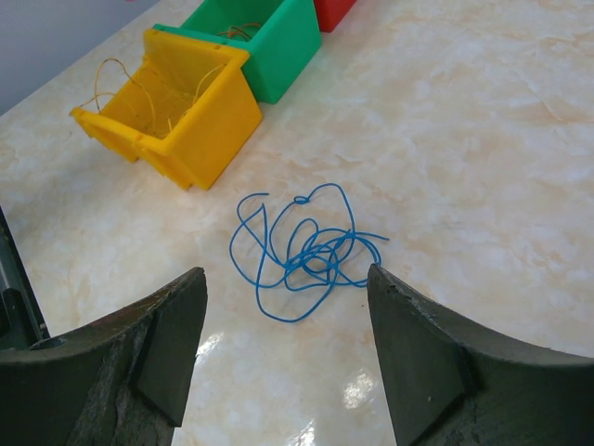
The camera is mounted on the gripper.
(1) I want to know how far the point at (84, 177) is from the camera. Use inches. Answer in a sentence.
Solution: Relative to the camera, the point at (84, 177) sits at a depth of 16.5 inches.
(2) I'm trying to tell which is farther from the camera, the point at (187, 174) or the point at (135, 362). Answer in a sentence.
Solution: Comparing the point at (135, 362) and the point at (187, 174), the more distant object is the point at (187, 174).
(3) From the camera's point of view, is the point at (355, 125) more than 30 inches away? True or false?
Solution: False.
